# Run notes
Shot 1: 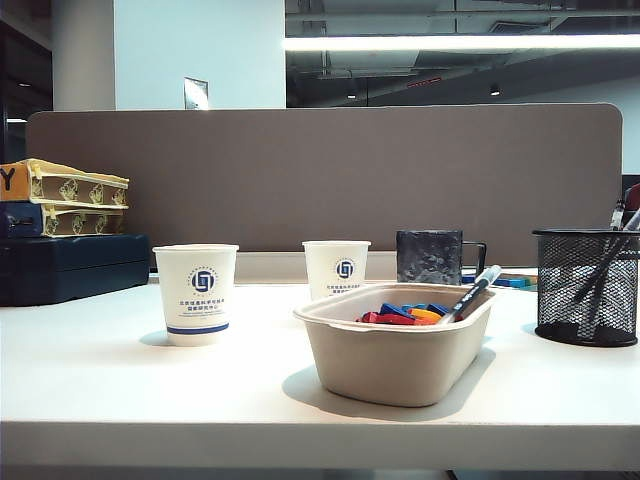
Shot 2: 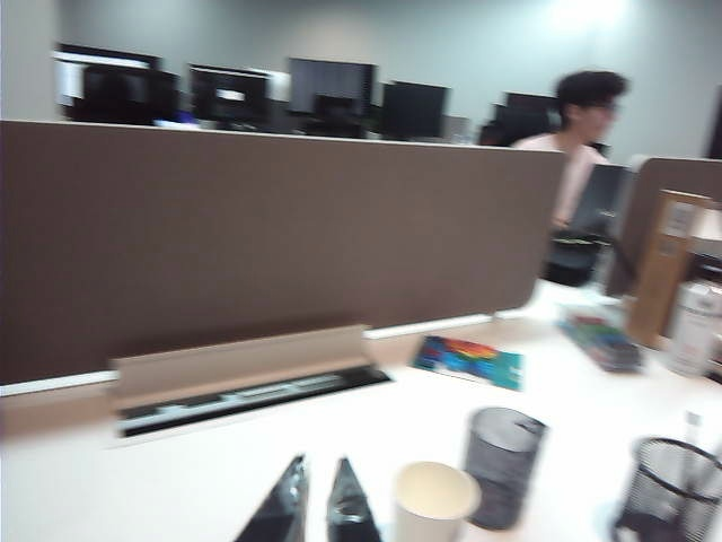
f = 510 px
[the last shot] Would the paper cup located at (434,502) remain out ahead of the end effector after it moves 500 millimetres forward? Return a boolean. False
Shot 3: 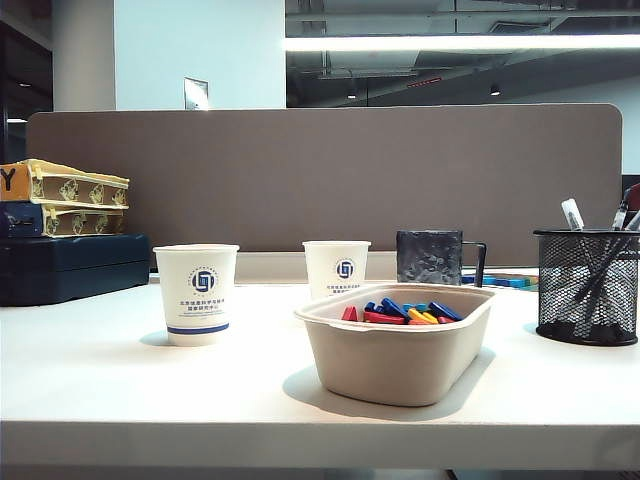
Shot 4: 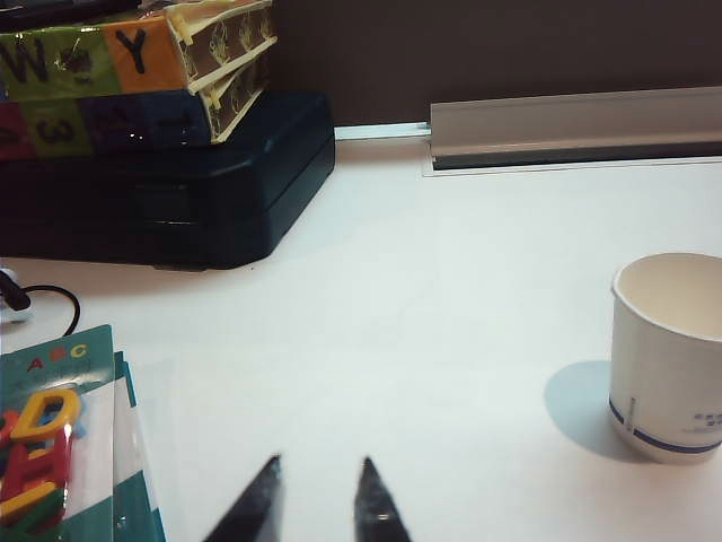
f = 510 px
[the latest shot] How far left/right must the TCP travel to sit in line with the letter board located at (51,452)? 139 millimetres to the left
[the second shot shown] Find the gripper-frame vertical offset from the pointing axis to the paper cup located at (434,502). 343 millimetres down
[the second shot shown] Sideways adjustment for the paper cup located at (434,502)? 67 millimetres to the right
